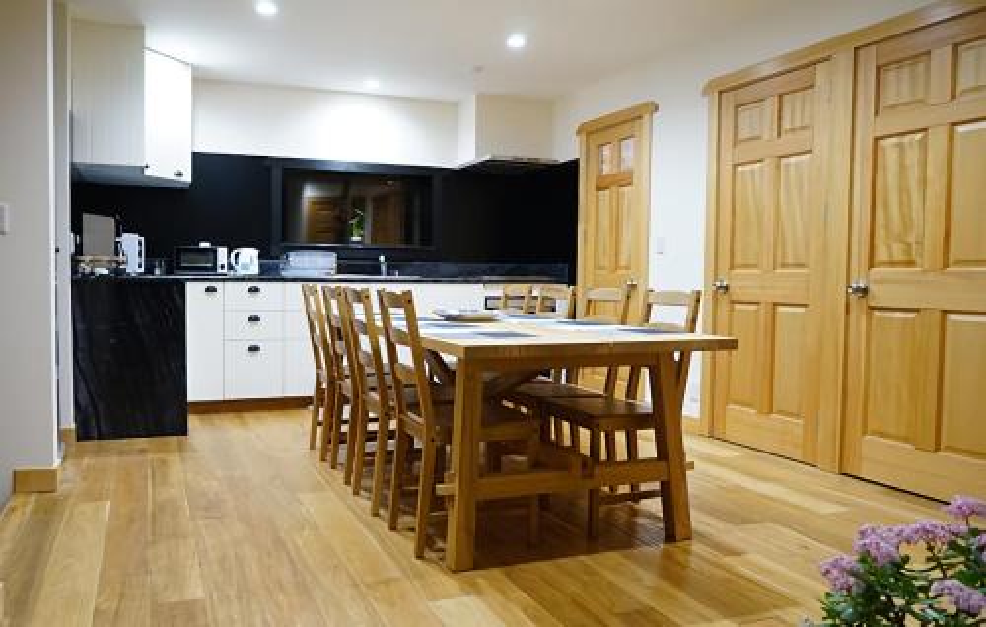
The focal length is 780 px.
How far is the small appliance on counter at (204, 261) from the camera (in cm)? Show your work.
Opposite edges: (174, 260), (227, 261)
True size ~ 37.5 cm
Size in pixels = sqrt((227 - 174)**2 + (261 - 260)**2) = 53 px
Depth = focal length * true size / size in pixels = 780 * 37.5 / 53 = 551.9 cm
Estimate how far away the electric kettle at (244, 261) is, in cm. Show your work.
Opposite edges: (229, 261), (259, 261)
True size ~ 21.9 cm
Size in pixels = 259 - 229 = 30 px
Depth = focal length * true size / size in pixels = 780 * 21.9 / 30 = 569.4 cm
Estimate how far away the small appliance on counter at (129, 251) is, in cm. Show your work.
Opposite edges: (131, 232), (132, 274)
True size ~ 27.7 cm
Size in pixels = sqrt((132 - 131)**2 + (274 - 232)**2) = 42 px
Depth = focal length * true size / size in pixels = 780 * 27.7 / 42 = 514.4 cm
